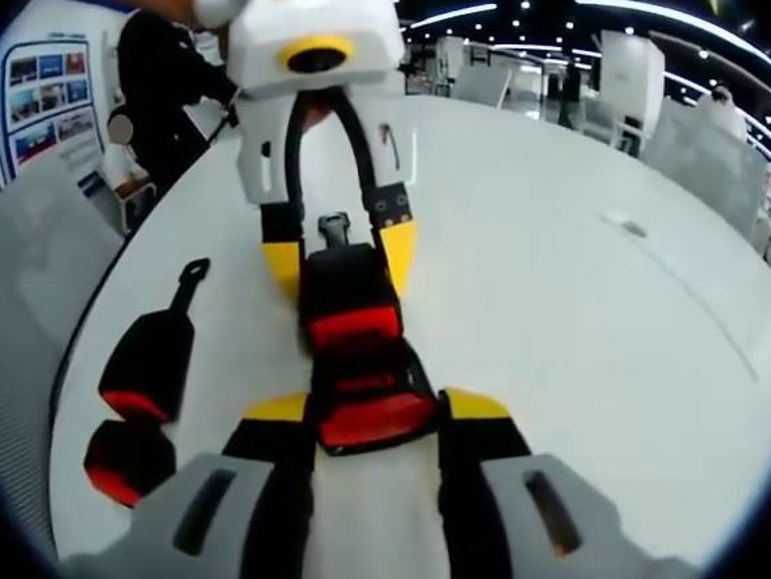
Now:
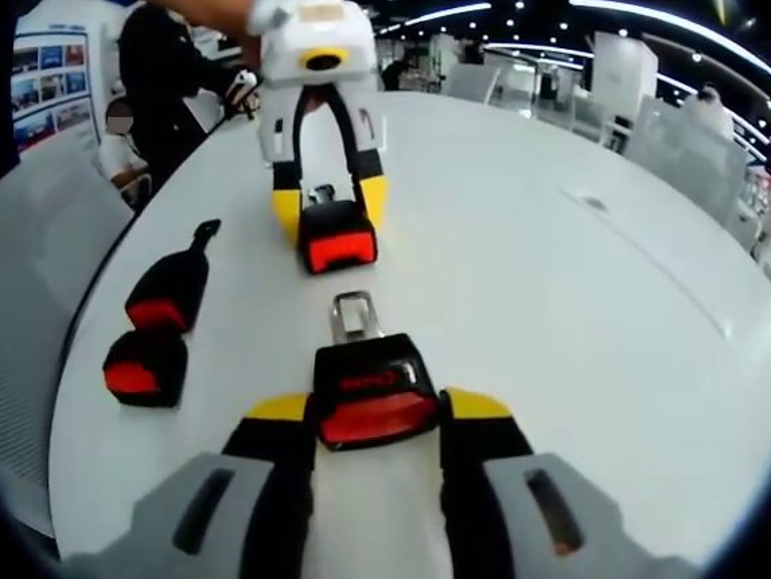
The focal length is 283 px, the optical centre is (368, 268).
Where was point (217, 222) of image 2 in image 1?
[206, 262]
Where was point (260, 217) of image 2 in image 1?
[253, 256]
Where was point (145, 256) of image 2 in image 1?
[130, 300]
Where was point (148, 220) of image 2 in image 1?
[136, 251]
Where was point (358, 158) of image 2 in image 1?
[378, 196]
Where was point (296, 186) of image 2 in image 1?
[295, 233]
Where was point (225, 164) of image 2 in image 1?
[222, 182]
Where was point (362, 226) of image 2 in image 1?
[383, 297]
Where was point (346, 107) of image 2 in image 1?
[360, 121]
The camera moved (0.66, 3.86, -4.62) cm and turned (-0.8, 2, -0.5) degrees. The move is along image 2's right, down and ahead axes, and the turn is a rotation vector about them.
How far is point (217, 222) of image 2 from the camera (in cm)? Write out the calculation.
Match in image 1: (206, 262)
Lens distortion: too large to triangulate
Estimated depth ≈ 26.5 cm
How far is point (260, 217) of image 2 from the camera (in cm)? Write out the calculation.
Match in image 1: (253, 256)
Lens distortion: too large to triangulate
Estimated depth ≈ 27.1 cm
